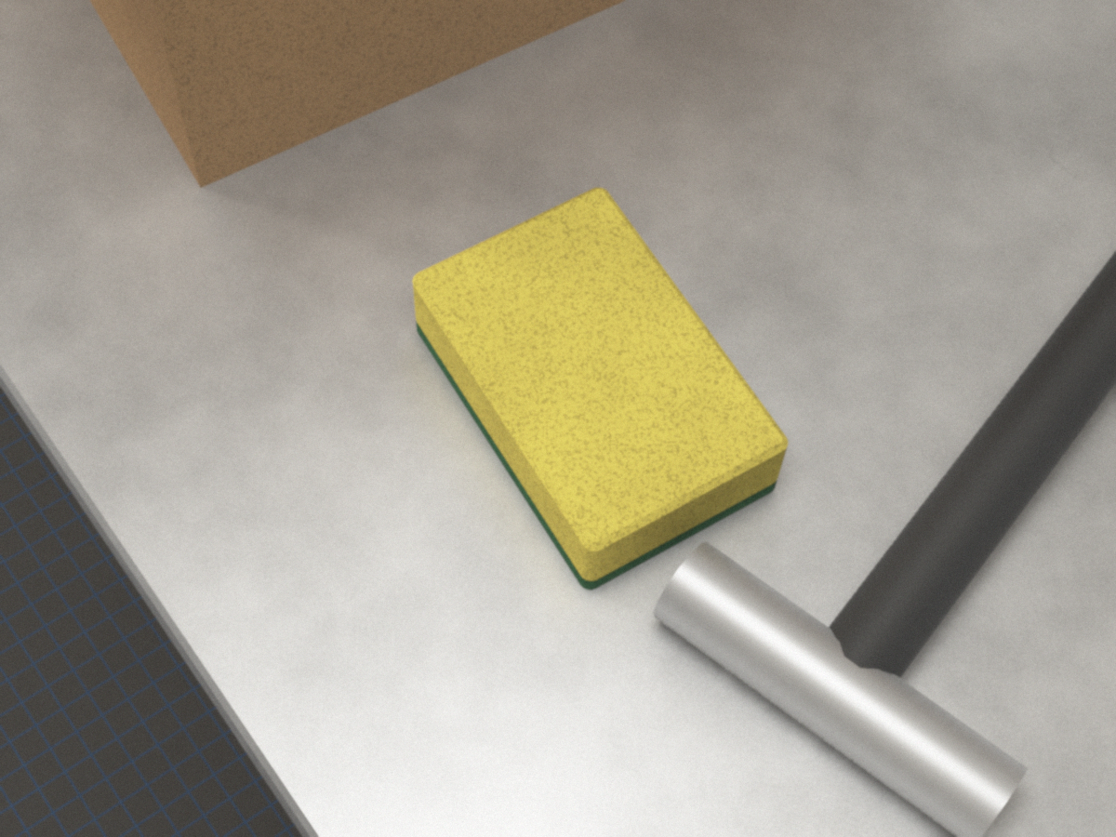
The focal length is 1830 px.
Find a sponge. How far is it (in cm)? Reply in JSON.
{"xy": [597, 386], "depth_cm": 54.6}
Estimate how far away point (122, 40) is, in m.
0.623
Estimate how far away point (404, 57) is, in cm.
61.5
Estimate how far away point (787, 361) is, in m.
0.589
